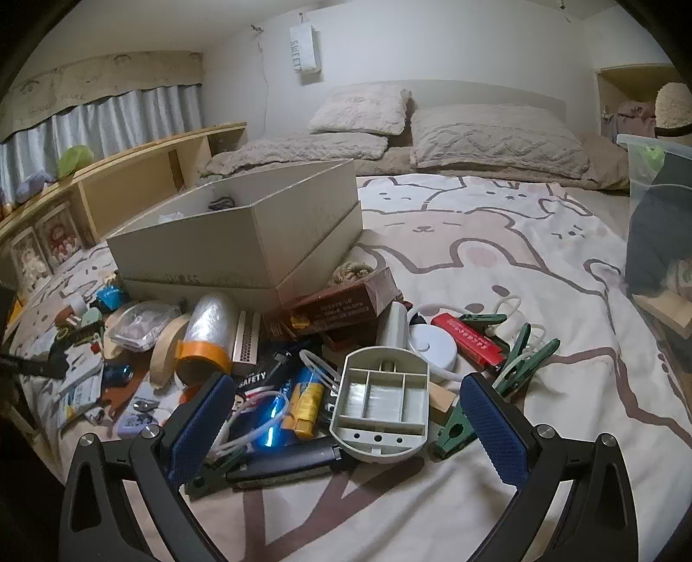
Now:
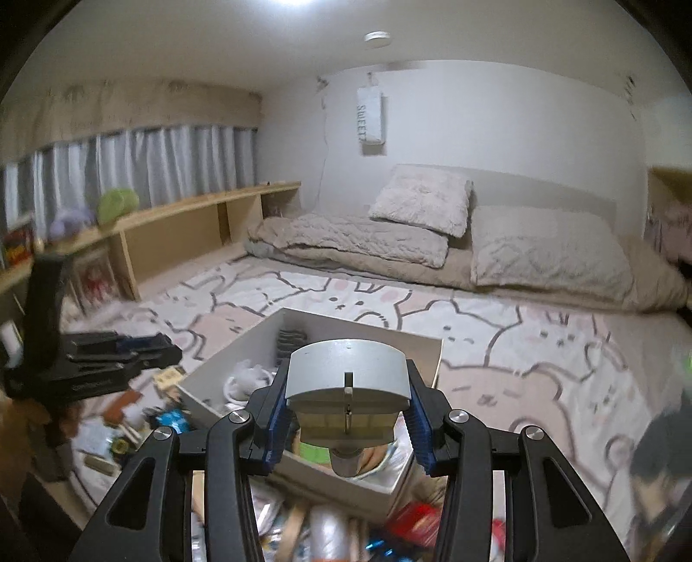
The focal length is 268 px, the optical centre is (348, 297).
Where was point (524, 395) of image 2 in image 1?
[468, 224]
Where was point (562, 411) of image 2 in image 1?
[518, 234]
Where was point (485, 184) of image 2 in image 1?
[424, 95]
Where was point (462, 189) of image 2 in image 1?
[397, 95]
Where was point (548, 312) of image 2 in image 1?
[496, 181]
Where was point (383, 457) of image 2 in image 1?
hidden
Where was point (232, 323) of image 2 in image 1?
hidden
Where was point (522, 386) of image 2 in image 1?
[465, 218]
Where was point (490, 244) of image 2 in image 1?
[428, 134]
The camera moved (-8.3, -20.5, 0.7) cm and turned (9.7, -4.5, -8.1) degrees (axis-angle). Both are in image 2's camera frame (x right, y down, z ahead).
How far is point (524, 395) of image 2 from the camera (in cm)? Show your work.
Same point in image 1: (468, 224)
Lens distortion: too large to triangulate
Depth by eye ≈ 39.2 cm
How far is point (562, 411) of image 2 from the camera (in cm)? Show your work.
Same point in image 1: (518, 234)
Lens distortion: too large to triangulate
Depth by eye ≈ 33.1 cm
